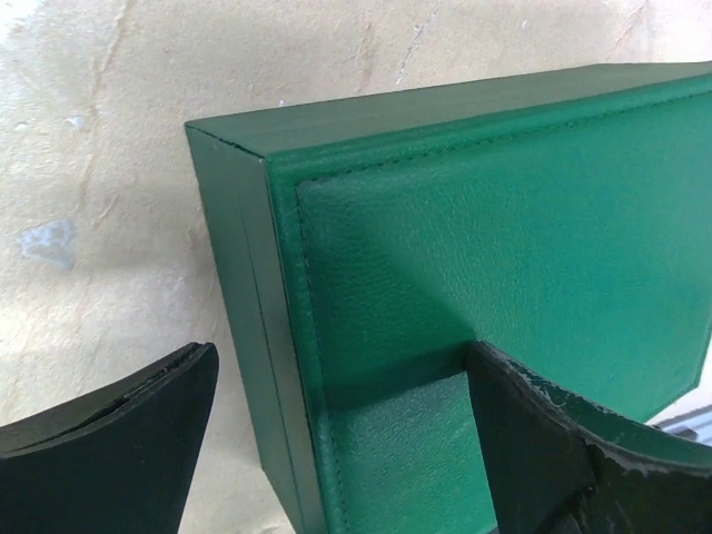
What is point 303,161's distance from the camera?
104 mm

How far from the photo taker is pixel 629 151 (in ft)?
0.518

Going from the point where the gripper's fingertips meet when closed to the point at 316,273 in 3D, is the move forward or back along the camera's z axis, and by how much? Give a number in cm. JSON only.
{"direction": "back", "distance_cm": 3.4}

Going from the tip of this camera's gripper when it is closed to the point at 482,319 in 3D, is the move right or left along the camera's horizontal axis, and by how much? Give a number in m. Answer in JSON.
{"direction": "right", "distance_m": 0.043}

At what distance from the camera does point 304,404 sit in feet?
0.424

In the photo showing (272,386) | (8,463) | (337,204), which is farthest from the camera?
(272,386)

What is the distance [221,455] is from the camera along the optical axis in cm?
22.4

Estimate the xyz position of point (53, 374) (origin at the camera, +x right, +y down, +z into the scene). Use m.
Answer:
(-0.110, 0.039, 0.175)

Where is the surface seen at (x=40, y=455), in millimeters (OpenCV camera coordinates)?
(-45, 27, 67)

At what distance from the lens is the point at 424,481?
159 mm

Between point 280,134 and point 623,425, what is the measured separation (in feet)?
0.332

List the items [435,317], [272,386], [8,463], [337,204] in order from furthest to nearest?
[272,386] → [435,317] → [337,204] → [8,463]

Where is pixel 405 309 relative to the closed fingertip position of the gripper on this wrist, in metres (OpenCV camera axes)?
(0.018, -0.015, -0.018)

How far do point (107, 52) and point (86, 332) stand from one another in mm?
97

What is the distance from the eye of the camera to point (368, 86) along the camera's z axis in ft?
0.652

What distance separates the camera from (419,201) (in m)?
0.121

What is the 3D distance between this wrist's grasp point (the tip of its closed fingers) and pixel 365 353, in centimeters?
2.1

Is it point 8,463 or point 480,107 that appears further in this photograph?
point 480,107

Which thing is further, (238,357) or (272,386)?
(238,357)

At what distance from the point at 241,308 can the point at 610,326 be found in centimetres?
14.2

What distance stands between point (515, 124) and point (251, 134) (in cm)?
7.2

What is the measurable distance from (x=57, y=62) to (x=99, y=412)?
0.114 meters

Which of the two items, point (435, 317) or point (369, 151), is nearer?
point (369, 151)

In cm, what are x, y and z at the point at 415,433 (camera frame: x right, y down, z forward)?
(1.9, 5.2, 15.0)

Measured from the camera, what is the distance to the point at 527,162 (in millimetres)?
136

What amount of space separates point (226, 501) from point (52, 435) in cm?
18.2

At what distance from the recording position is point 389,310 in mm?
128
